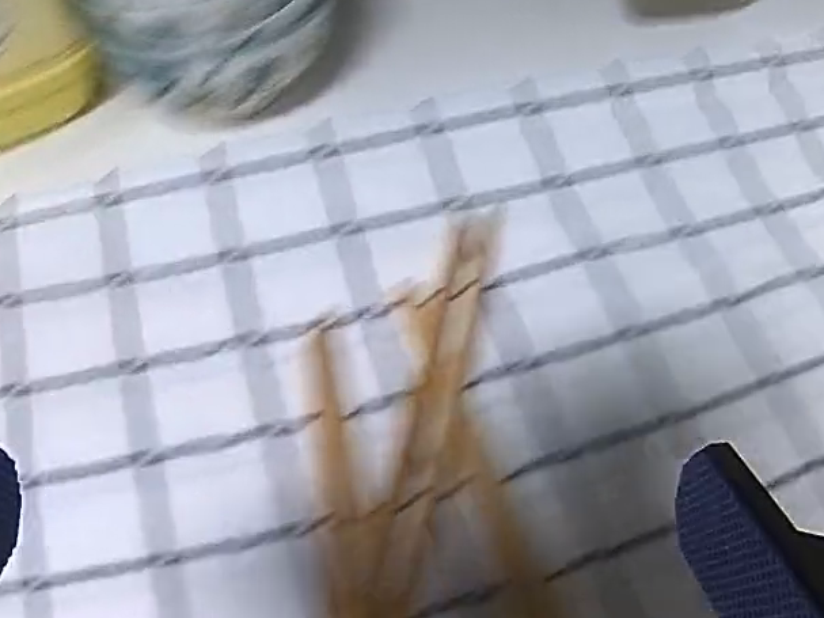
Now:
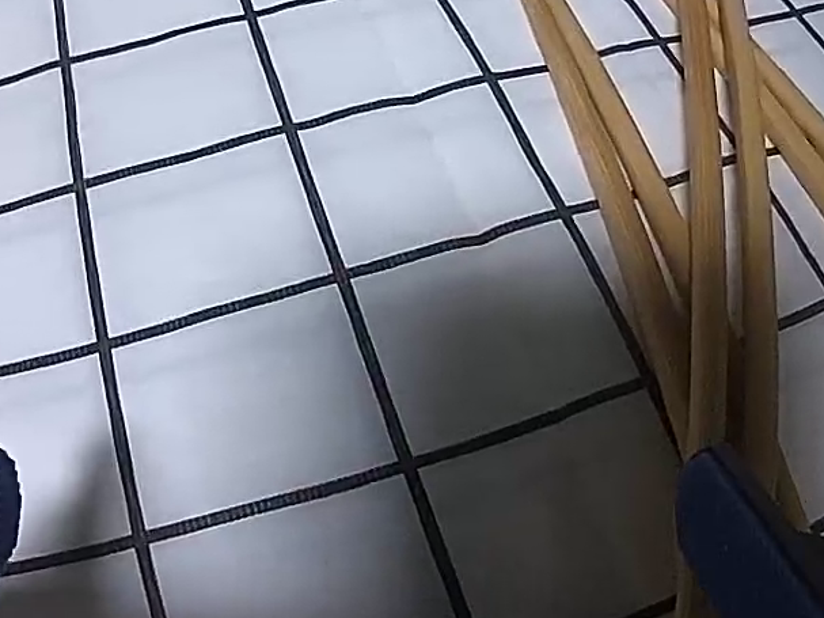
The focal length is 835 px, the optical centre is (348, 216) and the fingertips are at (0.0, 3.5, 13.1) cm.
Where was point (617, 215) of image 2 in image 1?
[337, 533]
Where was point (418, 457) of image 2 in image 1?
out of view
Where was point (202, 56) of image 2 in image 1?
[106, 395]
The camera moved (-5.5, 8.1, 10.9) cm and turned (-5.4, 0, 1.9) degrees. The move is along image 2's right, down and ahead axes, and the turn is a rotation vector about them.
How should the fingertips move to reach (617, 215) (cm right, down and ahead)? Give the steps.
Match in image 1: (337, 533)
Lens distortion: small
Without the rotation = (337, 533) rotated by (5.4, 0, -1.9) degrees = (346, 446)
Disparity in x = 346 - 617 = -271 px
Pixels from centre = 346 - 348 = -2 px
Depth = (focal length * move right - pixels from centre * move ahead) / disparity = (835 * (-5.5) - (-2) * 10.9) / (-271) = (-4592.5 - (-21.8)) / (-271) = -4570.7 / (-271) = 16.9 cm
Right of the camera ≈ 5.6 cm
Down from the camera ≈ 0.0 cm
Offset = (right, down, depth) - fingertips = (5.6, 0.0, 16.9) - (0.0, 3.5, 13.1) = (5.6, -3.5, 3.8) cm
Would closing now pinch that exact spot? no
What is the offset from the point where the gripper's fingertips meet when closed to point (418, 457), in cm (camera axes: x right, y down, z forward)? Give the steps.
Match in image 1: out of view, so can't triangulate
Depth ≈ 13.9 cm
Right of the camera = (x - centre x) * depth / focal length = (418 - 348) * 13.9 / 835 = 1.2 cm
Down from the camera = (y - centre y) * depth / focal length = (457 - 216) * 13.9 / 835 = 4.0 cm
Offset = (right, down, depth) - fingertips = (1.2, 4.0, 13.9) - (0.0, 3.5, 13.1) = (1.2, 0.5, 0.8) cm
Would closing now pinch that exact spot? maybe
